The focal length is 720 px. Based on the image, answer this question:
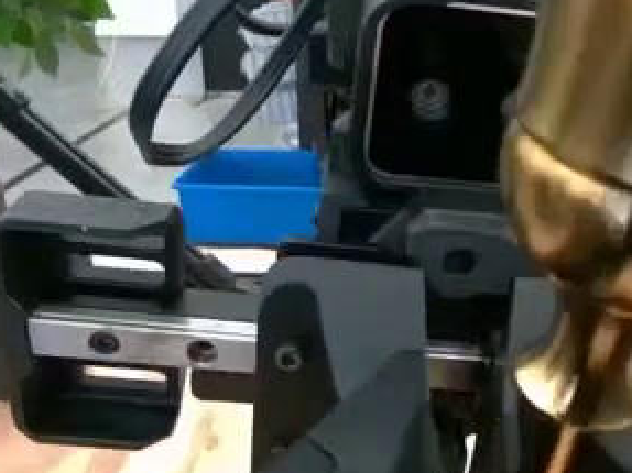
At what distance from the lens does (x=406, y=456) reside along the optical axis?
74 millimetres

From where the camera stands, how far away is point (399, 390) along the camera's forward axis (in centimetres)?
8.7

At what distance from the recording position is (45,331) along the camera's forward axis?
15.0 centimetres

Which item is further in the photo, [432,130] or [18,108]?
[18,108]

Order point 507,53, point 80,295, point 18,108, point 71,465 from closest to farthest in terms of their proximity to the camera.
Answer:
1. point 507,53
2. point 80,295
3. point 71,465
4. point 18,108

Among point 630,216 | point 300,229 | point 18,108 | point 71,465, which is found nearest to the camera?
point 630,216

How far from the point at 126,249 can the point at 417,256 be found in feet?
0.191

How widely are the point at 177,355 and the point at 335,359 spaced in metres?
0.043

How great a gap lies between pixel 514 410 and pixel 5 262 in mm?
105

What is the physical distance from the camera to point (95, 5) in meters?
0.440

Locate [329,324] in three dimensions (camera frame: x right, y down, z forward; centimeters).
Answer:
(0.3, 1.5, 12.4)

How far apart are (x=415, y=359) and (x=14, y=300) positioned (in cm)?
8.7

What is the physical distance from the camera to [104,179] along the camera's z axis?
612mm

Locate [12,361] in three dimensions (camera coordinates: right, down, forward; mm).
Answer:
(-62, 26, 153)

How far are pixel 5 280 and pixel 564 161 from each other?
0.392 feet

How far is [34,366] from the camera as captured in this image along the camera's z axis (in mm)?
155

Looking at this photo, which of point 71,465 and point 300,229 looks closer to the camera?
point 71,465

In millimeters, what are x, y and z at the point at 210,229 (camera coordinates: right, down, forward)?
(-321, -19, 2284)

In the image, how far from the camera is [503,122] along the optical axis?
0.145 meters

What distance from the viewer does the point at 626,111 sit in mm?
53

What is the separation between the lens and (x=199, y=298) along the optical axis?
0.160 m

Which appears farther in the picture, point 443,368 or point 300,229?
point 300,229

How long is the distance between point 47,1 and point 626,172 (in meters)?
0.429
